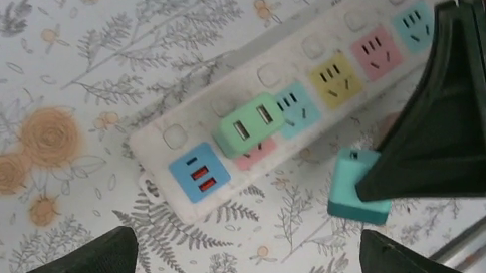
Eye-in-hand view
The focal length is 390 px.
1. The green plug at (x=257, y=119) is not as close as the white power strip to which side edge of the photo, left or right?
right
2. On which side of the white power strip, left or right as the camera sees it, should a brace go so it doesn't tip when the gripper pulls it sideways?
left
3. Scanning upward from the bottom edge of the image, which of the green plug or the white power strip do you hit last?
the white power strip
